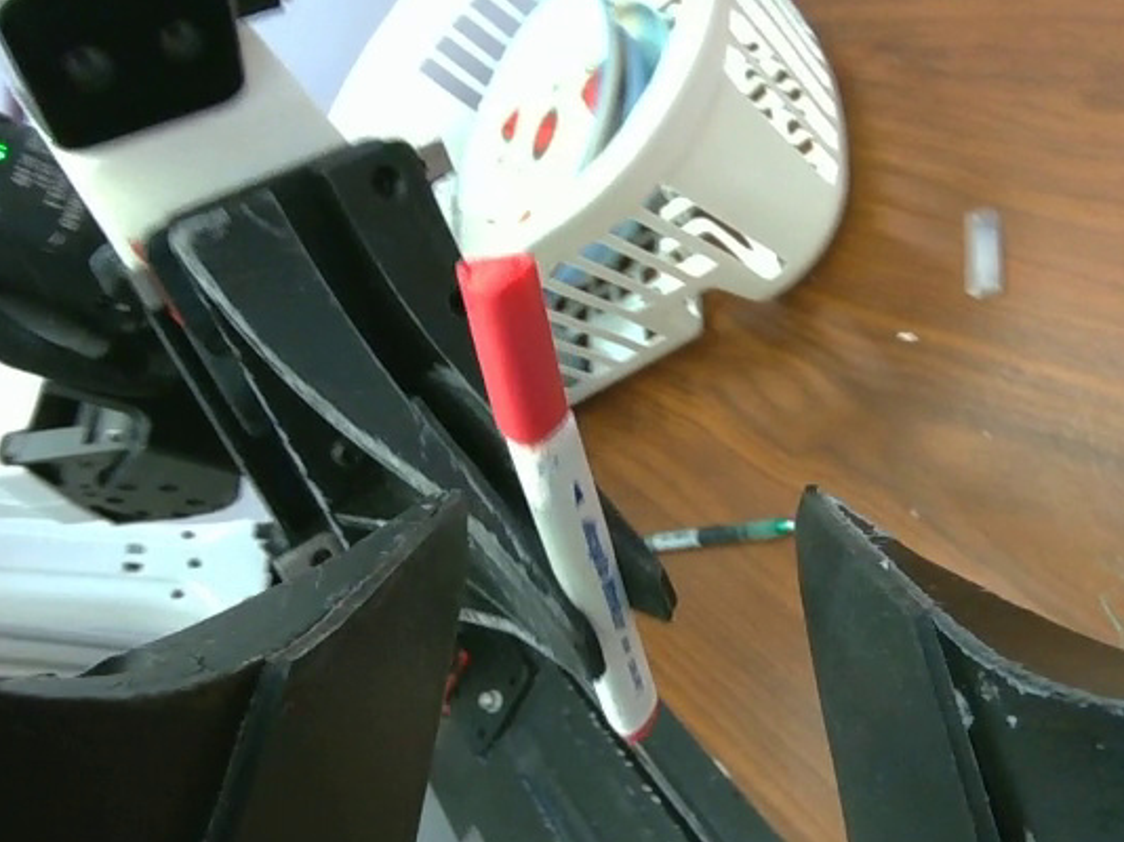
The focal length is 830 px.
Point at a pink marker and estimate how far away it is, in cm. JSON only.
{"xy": [504, 299], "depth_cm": 12.3}
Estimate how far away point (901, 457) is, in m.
0.39
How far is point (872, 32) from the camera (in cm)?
48.6
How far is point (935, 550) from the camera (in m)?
0.36
